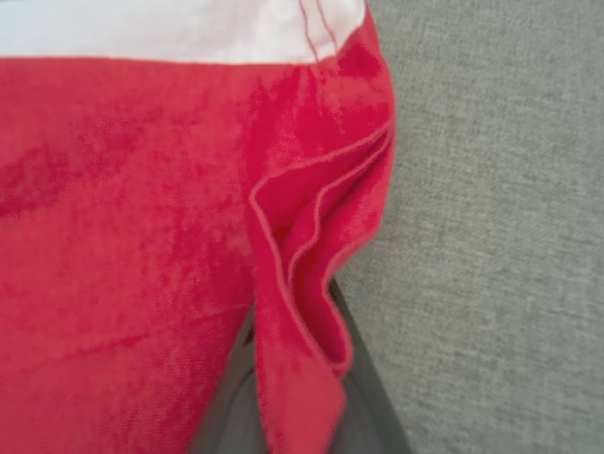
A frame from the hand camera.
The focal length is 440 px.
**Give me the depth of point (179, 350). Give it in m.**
Roughly 0.091 m from the viewpoint.

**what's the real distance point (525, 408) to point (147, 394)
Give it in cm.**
I get 7.7 cm.

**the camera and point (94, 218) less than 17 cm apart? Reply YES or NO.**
YES

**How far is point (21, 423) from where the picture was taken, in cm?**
Somewhere near 8.5 cm.

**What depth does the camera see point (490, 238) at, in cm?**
Roughly 10.5 cm.

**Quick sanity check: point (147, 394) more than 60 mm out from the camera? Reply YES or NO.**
YES

